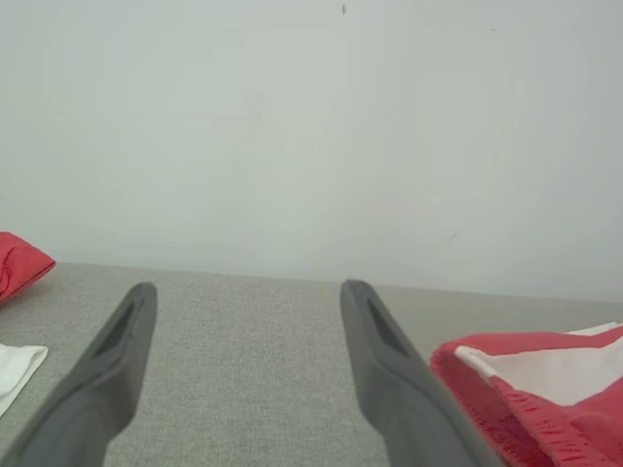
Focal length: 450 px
Relative to the camera, the spot at 66,258 sits at a depth of 54.6 cm.
From the camera's viewpoint, the farther of the spot at 71,265 and the spot at 450,430 is the spot at 71,265.
In this photo, of the spot at 73,296 and the spot at 246,169, the more distant one is the spot at 246,169.
From the look of it, the spot at 618,201 is 61.9 cm from the camera.
The camera sees the spot at 331,85 at a depth of 52.5 cm.
